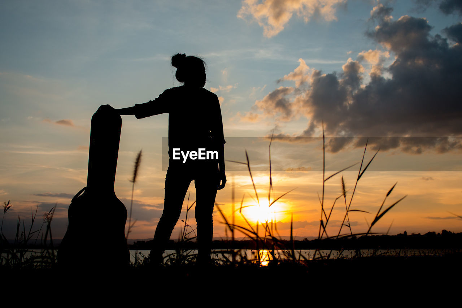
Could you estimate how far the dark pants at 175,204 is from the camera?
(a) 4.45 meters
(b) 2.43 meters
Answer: (b) 2.43 meters
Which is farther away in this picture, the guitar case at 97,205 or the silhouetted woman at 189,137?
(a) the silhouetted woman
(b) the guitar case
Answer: (a) the silhouetted woman
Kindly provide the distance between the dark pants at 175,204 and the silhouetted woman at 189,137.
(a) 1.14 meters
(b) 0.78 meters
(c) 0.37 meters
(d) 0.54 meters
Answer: (d) 0.54 meters
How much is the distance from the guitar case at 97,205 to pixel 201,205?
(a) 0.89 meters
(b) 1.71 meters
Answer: (a) 0.89 meters
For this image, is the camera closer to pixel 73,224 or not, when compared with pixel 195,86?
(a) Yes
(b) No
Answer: (a) Yes
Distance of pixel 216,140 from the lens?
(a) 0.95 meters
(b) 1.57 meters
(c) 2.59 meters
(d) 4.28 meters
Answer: (c) 2.59 meters
